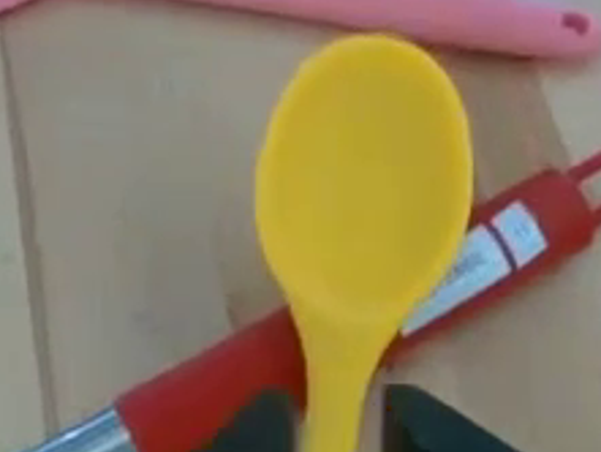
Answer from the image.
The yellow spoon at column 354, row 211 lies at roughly 169 millimeters from the camera.
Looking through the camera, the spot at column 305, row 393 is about 178 millimeters away.
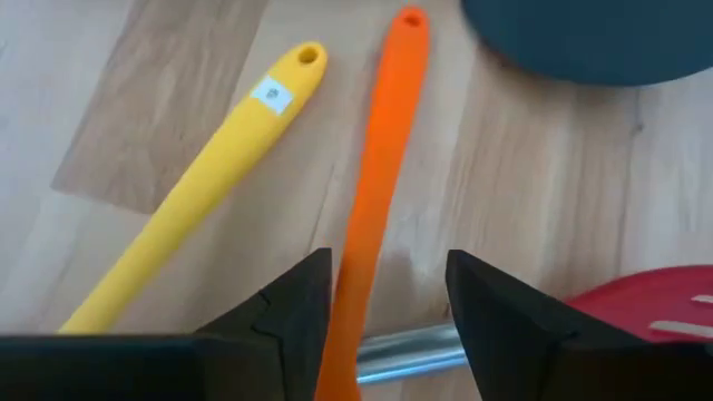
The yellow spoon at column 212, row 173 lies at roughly 111 millimeters from the camera.
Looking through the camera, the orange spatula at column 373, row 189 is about 125 millimeters away.
